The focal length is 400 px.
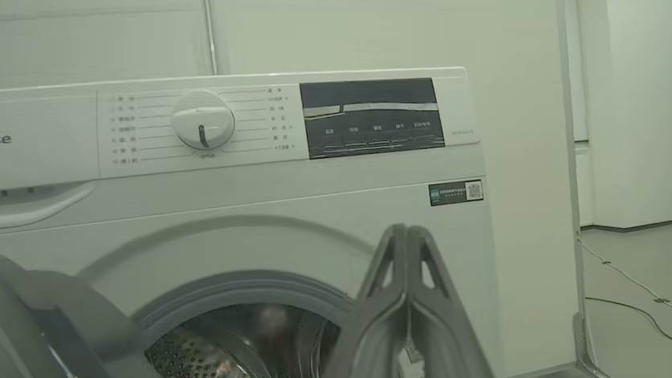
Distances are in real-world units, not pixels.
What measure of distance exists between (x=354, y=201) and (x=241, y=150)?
0.383ft

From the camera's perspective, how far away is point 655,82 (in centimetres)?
242.2

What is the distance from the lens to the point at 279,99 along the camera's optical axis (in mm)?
405

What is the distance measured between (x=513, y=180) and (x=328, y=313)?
0.80 metres

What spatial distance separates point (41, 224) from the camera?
13.94 inches

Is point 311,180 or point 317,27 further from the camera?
point 317,27

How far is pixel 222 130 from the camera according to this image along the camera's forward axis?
0.39 meters

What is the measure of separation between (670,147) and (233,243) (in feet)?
10.49

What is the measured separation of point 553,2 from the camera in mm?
986

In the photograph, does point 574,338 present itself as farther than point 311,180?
Yes

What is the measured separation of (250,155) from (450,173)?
202 millimetres

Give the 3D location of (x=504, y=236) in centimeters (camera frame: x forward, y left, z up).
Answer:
(102.8, -46.2, -13.0)

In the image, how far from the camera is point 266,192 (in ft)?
1.26

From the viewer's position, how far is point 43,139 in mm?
363

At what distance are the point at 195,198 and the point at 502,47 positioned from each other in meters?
0.90

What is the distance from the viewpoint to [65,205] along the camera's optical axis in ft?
1.19

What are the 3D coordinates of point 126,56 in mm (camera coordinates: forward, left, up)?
(846, 409, 262)

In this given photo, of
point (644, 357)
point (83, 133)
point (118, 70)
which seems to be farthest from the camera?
point (644, 357)

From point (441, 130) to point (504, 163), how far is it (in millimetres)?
680

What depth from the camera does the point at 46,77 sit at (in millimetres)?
837

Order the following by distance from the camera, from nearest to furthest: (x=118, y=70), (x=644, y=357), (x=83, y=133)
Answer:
(x=83, y=133), (x=118, y=70), (x=644, y=357)

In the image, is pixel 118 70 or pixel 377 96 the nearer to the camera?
pixel 377 96

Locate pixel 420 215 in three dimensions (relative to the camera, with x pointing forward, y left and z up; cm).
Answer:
(40.3, -8.8, -2.7)
